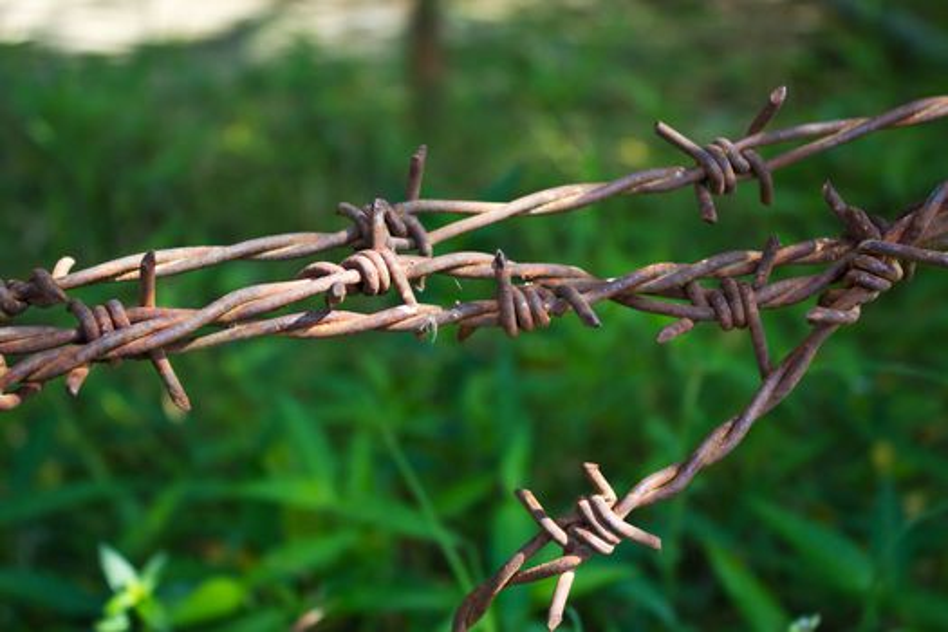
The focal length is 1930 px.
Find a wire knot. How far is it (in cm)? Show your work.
Pixel: (726, 159)
Endpoints: (696, 183), (786, 96)
Apparent size = sqrt((786 - 696)**2 + (183 - 96)**2) = 125 px
True size ~ 3.4 cm
Depth = focal length * true size / apparent size = 1930 * 3.4 / 125 = 52.5 cm
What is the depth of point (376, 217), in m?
0.49
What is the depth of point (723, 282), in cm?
50.3
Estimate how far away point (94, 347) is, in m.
0.47
